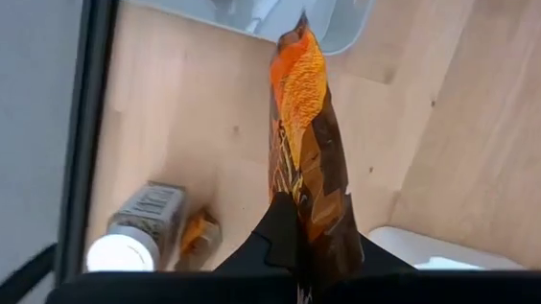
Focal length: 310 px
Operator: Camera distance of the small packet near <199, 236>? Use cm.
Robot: It's roughly 26.4cm from the lens.
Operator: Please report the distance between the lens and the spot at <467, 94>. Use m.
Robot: The camera is 0.296m from the spot at <467, 94>.
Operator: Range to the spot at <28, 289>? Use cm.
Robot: About 32.3cm from the camera.
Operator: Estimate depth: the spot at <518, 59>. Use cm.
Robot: Maybe 29.2cm.
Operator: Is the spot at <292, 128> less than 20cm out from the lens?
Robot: Yes.
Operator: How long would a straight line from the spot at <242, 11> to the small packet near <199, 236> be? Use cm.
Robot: Around 19.5cm, point to point.
